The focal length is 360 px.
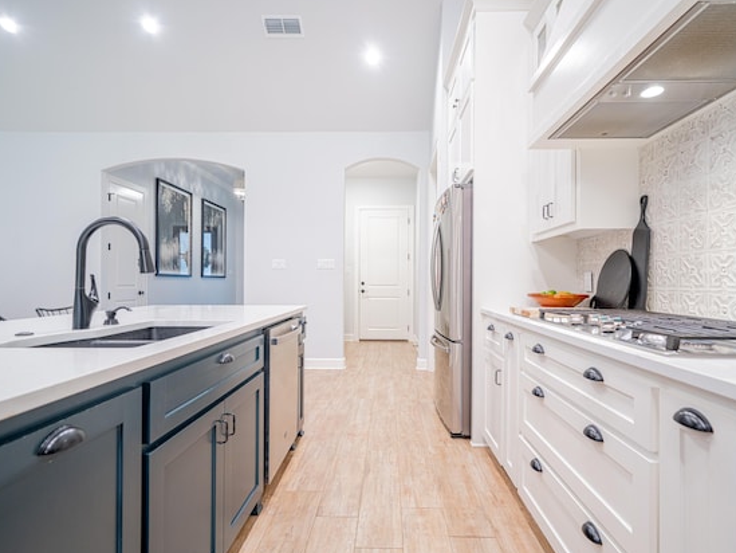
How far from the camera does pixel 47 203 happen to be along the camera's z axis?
15.3 feet

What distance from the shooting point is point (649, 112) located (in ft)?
4.43

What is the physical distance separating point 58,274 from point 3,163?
1483 millimetres

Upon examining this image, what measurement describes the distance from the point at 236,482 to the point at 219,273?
6.08m

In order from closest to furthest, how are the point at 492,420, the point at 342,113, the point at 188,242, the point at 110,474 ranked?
the point at 110,474, the point at 492,420, the point at 342,113, the point at 188,242

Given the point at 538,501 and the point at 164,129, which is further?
the point at 164,129

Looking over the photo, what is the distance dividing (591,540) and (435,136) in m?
3.64

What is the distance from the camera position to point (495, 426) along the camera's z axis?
197 centimetres

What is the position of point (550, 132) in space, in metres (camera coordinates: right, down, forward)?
(0.80, -0.63, 1.54)

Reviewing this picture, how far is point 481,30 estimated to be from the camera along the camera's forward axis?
2254 mm

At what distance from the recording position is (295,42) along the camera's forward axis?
3608mm

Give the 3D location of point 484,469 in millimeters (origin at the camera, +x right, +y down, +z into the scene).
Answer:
(644, 1052, 1949)

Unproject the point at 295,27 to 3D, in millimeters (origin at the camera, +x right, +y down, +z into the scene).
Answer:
(-664, -2337, 3473)

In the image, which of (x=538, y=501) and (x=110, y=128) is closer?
(x=538, y=501)

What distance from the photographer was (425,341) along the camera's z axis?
4.29 m

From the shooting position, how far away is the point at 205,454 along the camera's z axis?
3.64 feet

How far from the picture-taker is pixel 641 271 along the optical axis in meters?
1.64

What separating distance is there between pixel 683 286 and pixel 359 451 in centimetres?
186

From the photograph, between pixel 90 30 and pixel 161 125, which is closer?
pixel 90 30

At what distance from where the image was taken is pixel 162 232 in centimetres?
527

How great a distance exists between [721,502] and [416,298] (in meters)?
5.28

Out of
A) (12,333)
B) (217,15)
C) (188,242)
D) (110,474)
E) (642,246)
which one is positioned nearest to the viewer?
(110,474)

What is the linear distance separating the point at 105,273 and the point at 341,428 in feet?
12.1
